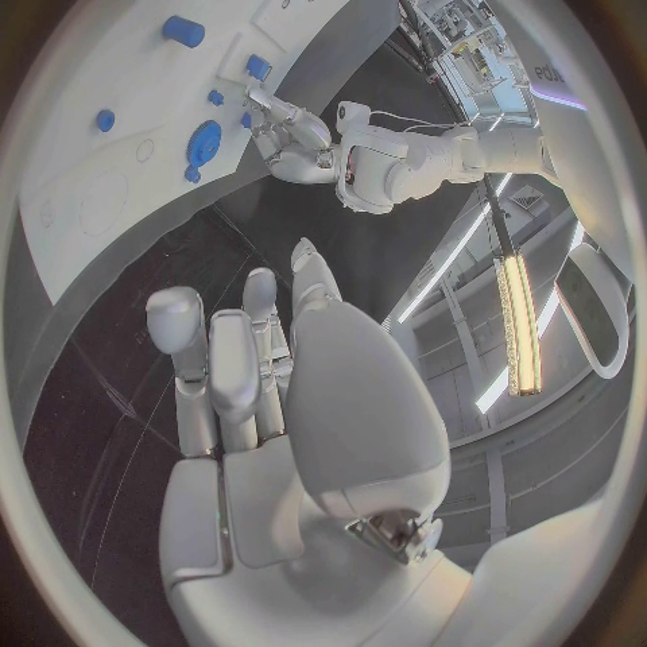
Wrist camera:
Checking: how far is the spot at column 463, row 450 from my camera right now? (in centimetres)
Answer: roughly 126 cm
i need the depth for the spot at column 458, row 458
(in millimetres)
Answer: roughly 1275 mm
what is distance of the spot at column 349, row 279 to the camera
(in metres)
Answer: roughly 1.25 m
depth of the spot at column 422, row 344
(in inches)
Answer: roughly 113 in
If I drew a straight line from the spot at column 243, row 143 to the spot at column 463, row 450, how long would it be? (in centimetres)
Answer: roughly 225 cm
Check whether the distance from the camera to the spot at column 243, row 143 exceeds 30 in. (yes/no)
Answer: no
